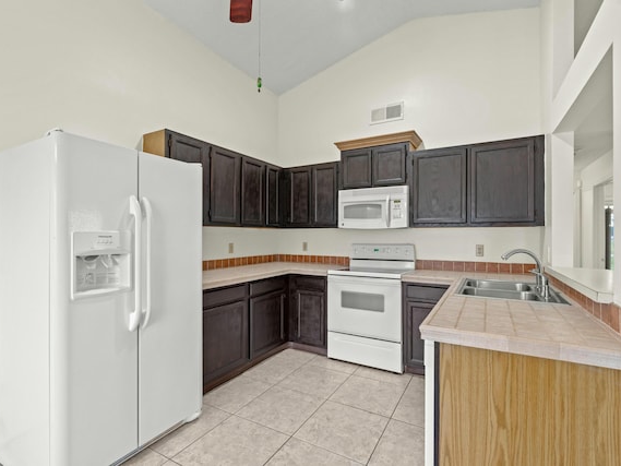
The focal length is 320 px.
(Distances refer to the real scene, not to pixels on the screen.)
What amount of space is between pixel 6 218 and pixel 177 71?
6.67ft

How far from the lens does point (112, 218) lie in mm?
1748

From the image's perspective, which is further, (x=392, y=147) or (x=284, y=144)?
(x=284, y=144)

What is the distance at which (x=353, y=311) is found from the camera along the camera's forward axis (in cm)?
322

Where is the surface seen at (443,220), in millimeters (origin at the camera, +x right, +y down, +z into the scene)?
(1337, -120, 3165)

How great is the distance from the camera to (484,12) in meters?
3.26

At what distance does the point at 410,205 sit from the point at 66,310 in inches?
114

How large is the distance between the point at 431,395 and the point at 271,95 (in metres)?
4.19

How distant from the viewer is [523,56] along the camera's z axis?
3098 millimetres

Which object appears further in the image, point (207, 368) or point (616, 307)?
point (207, 368)

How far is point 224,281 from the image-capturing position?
2.75 meters

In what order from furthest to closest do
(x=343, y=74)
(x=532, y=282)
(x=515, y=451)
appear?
(x=343, y=74)
(x=532, y=282)
(x=515, y=451)

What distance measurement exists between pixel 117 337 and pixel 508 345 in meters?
1.89

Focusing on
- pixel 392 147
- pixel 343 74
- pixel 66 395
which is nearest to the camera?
pixel 66 395

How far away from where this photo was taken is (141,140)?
2.81 meters

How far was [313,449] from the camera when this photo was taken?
1.96m

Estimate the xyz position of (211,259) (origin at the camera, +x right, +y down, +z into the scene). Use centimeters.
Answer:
(-107, 28, 348)

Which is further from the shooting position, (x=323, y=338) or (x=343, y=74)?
(x=343, y=74)

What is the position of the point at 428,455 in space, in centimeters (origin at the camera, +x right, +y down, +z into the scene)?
(51, 97, 137)

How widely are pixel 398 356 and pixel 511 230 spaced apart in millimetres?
1688

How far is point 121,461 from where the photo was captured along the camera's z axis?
182cm

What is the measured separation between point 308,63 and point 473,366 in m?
3.89

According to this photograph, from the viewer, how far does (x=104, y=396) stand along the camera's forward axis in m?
1.70
